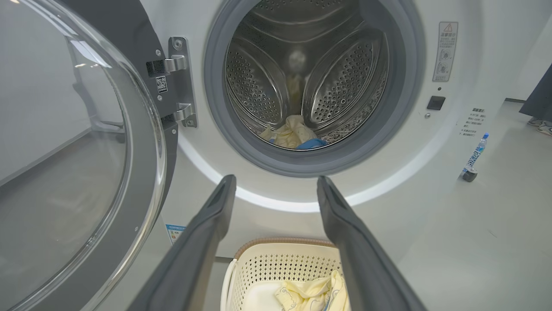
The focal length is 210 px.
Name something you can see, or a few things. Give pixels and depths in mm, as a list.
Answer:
- steel drum (301,78): 645 mm
- door (85,173): 211 mm

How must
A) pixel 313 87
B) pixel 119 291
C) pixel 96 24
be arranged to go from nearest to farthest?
1. pixel 96 24
2. pixel 119 291
3. pixel 313 87

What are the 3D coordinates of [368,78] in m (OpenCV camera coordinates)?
(0.283, -0.237, 0.637)

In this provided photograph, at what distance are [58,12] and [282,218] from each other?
1.428ft

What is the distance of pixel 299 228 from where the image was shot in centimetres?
47.7

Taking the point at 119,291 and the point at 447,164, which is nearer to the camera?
the point at 447,164

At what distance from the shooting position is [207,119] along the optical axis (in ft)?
1.203

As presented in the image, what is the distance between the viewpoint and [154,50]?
25.5 cm

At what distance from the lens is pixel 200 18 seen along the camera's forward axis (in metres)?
0.282

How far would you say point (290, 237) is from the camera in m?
0.489

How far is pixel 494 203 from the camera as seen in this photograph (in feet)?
2.844

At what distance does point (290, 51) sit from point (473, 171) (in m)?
1.045

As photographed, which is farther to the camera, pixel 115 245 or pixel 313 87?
pixel 313 87

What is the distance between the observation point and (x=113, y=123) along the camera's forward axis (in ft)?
0.722

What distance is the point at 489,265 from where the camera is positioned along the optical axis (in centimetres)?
61.9

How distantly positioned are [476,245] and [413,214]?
0.491 metres

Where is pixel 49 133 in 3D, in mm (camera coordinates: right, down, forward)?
(-190, -18, 168)

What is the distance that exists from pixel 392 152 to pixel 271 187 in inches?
9.45
